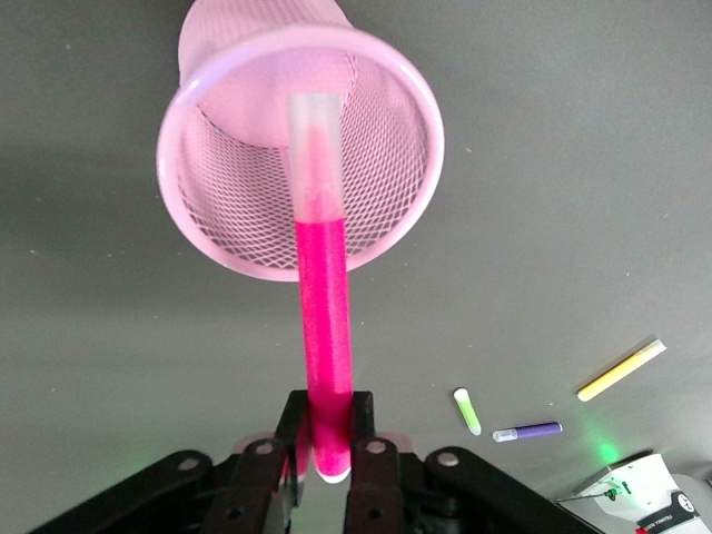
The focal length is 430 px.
The estimated depth of pixel (111, 332) from the camera is 287 millimeters.
From the lens, pixel (544, 121) is about 264 millimeters away.
The vector from the marker at pixel (324, 313) to pixel (283, 319) has a length of 202 millimeters.
The real-world distance between pixel (26, 39) and pixel (111, 332) is approximately 181 millimeters.
